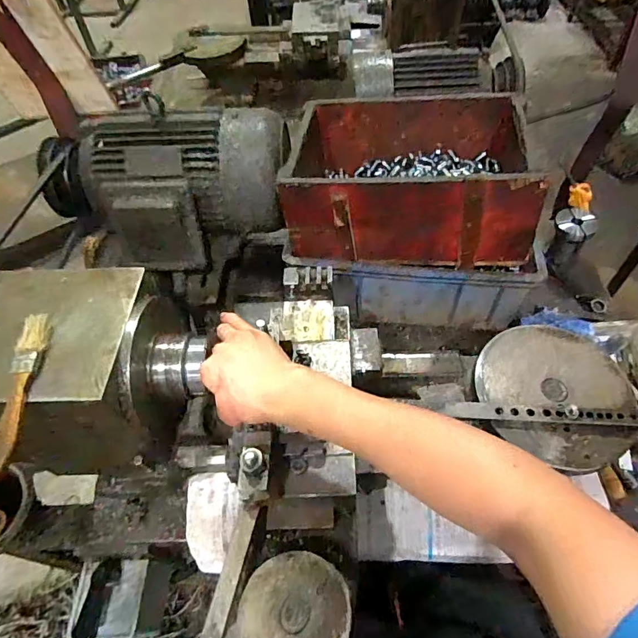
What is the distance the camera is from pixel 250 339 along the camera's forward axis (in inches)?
16.98

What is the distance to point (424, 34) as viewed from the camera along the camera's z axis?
1.094 metres

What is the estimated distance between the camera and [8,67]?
795mm

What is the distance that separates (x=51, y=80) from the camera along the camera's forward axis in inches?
32.76

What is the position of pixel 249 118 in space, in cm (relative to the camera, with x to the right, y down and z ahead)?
(-10.6, -30.8, 68.7)

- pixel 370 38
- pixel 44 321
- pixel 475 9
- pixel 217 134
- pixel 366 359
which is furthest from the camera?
pixel 370 38

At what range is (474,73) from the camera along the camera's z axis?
85.0 centimetres

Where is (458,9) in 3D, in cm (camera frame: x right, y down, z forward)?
(34.2, -75.6, 106.3)

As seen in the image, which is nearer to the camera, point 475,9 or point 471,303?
point 471,303

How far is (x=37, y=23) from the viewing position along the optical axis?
2.392 ft

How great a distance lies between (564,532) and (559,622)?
0.161ft

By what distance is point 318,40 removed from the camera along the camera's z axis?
41.25 inches

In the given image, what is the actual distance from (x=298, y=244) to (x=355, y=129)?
25.6cm

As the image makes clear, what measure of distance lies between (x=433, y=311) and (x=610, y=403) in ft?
0.997

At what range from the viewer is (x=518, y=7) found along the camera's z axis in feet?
3.567

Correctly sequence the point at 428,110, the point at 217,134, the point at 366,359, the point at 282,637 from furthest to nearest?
the point at 428,110
the point at 217,134
the point at 366,359
the point at 282,637

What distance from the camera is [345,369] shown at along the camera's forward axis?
0.514 m

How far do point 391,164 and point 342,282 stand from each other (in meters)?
0.243

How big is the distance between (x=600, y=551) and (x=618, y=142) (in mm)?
2583

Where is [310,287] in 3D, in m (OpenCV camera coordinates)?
(-0.011, -0.044, 0.624)

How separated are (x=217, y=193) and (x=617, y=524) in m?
0.644

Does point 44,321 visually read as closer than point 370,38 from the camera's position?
Yes

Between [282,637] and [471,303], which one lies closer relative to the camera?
[282,637]
